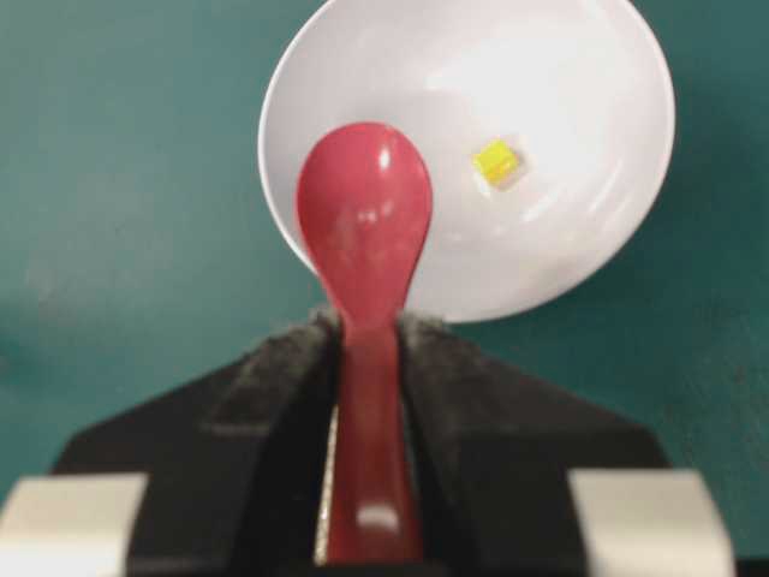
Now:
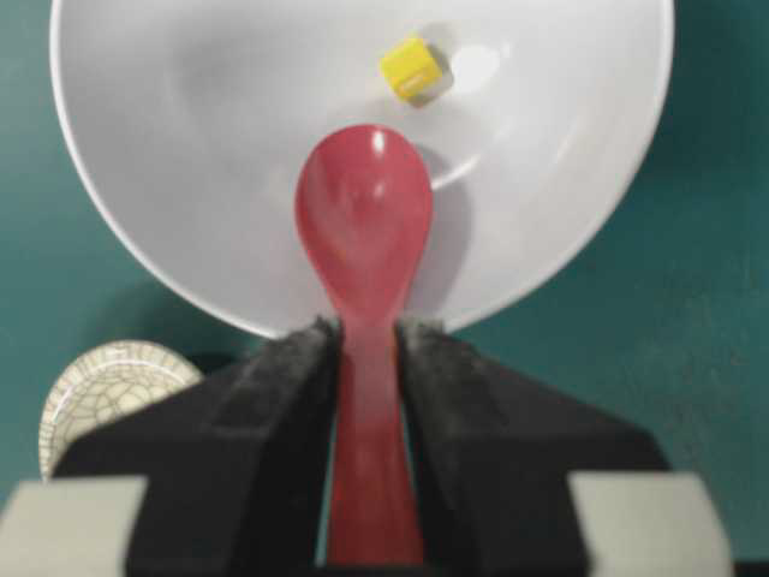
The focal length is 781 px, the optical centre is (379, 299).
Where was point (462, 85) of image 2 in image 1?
[532, 174]
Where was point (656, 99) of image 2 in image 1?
[669, 137]
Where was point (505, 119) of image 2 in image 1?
[567, 190]
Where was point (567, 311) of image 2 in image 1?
[632, 336]
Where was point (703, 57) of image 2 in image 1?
[712, 145]
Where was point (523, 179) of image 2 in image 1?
[584, 222]
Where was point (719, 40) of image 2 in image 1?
[722, 133]
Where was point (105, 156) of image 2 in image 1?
[288, 211]
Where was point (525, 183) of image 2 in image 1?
[586, 223]
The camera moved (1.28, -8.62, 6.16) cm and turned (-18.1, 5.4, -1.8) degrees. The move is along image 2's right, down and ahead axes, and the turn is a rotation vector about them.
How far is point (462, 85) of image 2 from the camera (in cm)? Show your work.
Match in image 1: (532, 174)
Lens distortion: small
Corrected for the turn = (532, 174) rotated by (18.1, -5.4, 1.8) degrees = (477, -94)
Disparity in y = -94 - 85 = -179 px
Pixels from centre = -94 - 299 = -393 px
Depth = (focal length * move down - pixels from centre * move ahead) / disparity = (781 * (-8.62) - (-393) * 6.16) / (-179) = (-6732.22 - (-2420.88)) / (-179) = -4311.34 / (-179) = 24.1 cm
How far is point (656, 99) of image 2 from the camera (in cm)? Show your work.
Match in image 1: (669, 137)
Lens distortion: small
Corrected for the turn = (669, 137) rotated by (18.1, -5.4, 1.8) degrees = (627, -129)
Disparity in y = -129 - 99 = -228 px
Pixels from centre = -129 - 299 = -428 px
Depth = (focal length * move down - pixels from centre * move ahead) / disparity = (781 * (-8.62) - (-428) * 6.16) / (-228) = (-6732.22 - (-2636.48)) / (-228) = -4095.74 / (-228) = 18.0 cm
